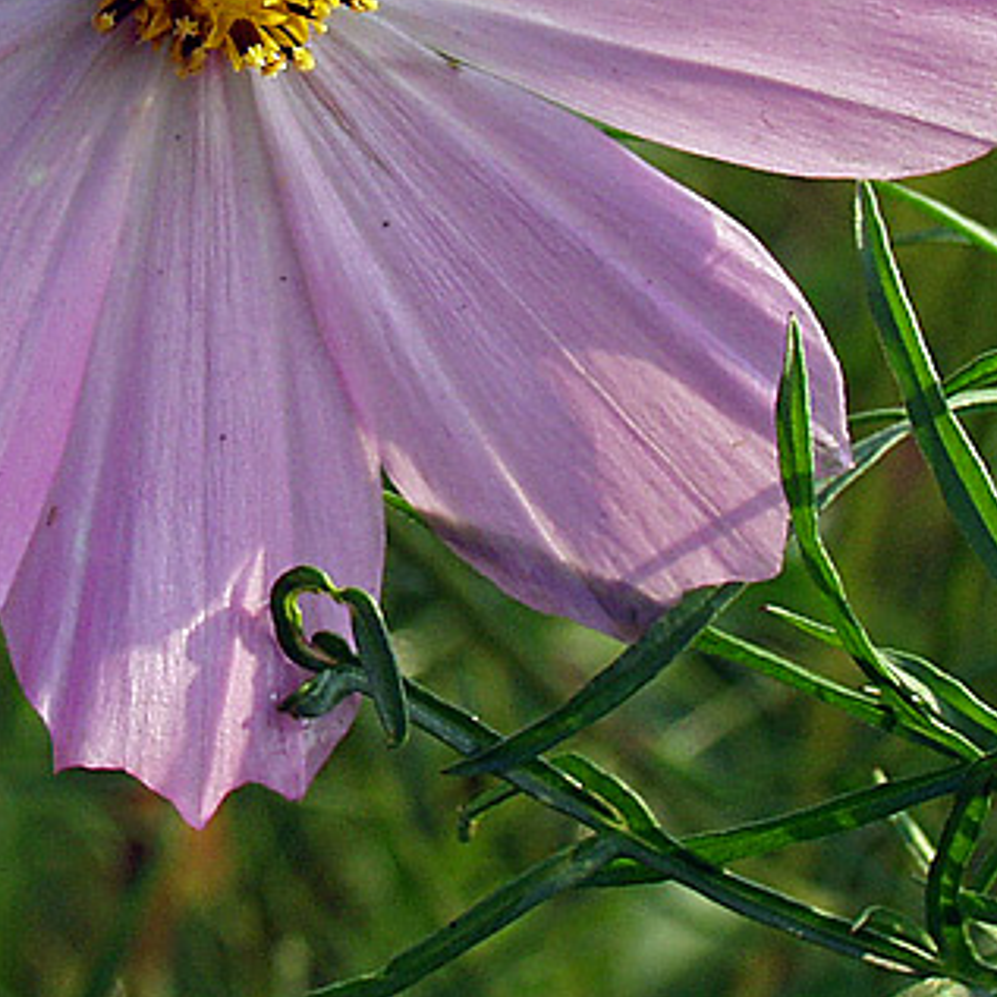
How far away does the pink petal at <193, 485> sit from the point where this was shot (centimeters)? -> 17.3 cm.
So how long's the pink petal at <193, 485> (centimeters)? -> 3.2 cm.
